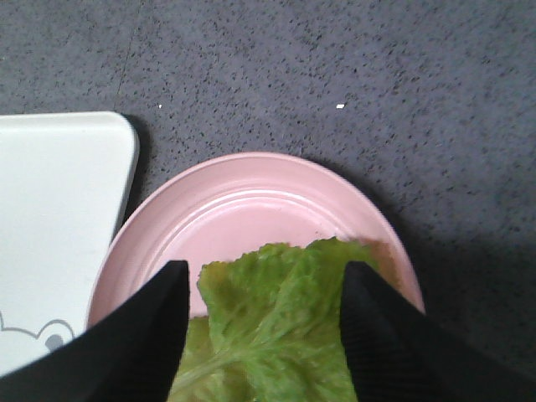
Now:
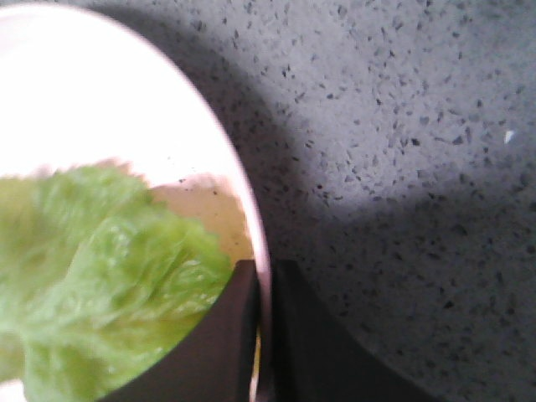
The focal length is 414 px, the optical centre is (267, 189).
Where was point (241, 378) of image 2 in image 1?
on the gripper
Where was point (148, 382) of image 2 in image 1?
on the gripper
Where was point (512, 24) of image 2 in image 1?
out of view
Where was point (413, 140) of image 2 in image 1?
[514, 228]
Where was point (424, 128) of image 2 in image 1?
[521, 223]
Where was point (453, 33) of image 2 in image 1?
out of view
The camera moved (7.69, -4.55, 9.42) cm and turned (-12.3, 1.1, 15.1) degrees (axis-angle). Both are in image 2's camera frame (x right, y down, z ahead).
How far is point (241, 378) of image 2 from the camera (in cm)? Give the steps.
Match in image 1: it moves with the camera, so can't triangulate
Depth by eye ≈ 6.6 cm
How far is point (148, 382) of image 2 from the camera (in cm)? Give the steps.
Match in image 1: it moves with the camera, so can't triangulate
Depth by eye ≈ 6.2 cm
